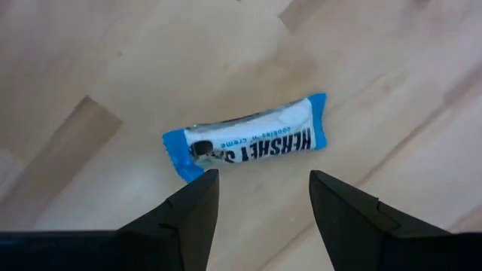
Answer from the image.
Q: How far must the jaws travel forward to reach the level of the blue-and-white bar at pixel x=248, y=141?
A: Estimated 20 mm.
